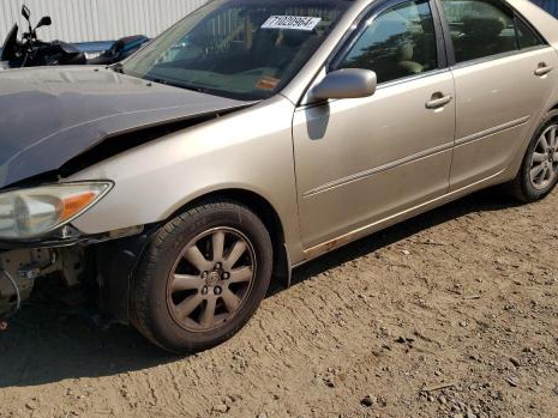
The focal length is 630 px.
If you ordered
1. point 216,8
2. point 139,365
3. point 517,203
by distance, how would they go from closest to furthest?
1. point 139,365
2. point 216,8
3. point 517,203

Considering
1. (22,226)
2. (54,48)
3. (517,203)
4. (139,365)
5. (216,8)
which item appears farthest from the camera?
(54,48)

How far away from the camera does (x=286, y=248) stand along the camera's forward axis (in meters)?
3.22

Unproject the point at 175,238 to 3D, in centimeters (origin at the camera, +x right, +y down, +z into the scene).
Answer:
(-44, 13, 272)

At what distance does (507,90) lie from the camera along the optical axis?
13.7 ft

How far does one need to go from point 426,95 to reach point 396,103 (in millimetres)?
261

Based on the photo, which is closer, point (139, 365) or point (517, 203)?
point (139, 365)

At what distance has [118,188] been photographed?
257cm

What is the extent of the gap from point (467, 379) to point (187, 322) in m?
1.28

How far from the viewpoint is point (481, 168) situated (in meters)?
4.24

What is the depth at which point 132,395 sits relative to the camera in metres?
2.77

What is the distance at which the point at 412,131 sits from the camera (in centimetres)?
361

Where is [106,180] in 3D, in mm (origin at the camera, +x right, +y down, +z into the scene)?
(-701, -117, 2557)

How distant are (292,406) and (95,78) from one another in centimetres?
216

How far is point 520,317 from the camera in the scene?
11.0ft

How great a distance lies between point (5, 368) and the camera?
116 inches

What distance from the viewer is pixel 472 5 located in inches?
163

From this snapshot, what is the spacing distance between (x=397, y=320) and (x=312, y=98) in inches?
48.8

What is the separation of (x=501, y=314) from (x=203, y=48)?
89.2 inches

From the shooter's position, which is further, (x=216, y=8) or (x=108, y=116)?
(x=216, y=8)

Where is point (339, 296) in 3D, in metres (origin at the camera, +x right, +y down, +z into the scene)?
(0.34, 0.49, 3.58)

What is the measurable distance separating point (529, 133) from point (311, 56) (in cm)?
203
